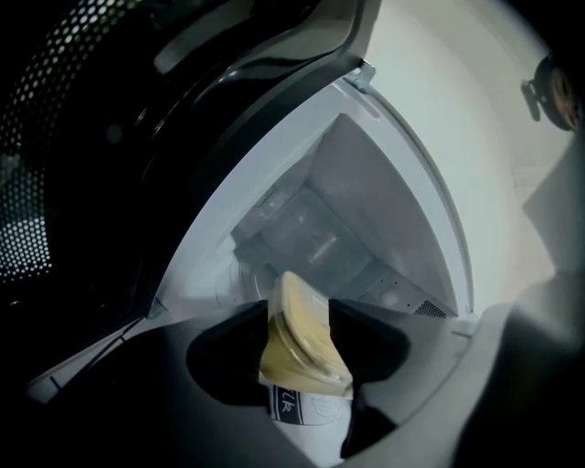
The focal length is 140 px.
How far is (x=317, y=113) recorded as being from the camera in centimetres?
6.3

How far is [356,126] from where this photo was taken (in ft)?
0.223

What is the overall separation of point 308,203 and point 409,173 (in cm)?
28.1

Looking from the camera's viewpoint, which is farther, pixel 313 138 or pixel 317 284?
pixel 317 284

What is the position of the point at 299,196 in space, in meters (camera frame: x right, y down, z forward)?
(0.014, -0.092, 0.339)

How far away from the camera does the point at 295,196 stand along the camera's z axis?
337 millimetres

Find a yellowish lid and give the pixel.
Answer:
(305, 333)

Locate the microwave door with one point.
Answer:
[54,183]

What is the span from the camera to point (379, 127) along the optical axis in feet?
0.217

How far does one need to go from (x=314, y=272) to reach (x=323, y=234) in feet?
0.366

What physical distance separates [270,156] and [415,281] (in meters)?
0.302

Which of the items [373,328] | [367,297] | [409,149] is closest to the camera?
[373,328]

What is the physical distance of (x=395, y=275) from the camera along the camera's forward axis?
259 mm

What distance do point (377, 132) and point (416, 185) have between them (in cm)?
4.4

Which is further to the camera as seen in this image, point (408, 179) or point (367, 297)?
point (367, 297)

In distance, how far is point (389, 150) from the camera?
69mm

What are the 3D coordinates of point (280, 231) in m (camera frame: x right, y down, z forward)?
(-0.036, -0.004, 0.361)

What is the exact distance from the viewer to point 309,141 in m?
0.075

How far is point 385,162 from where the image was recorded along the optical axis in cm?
7.4
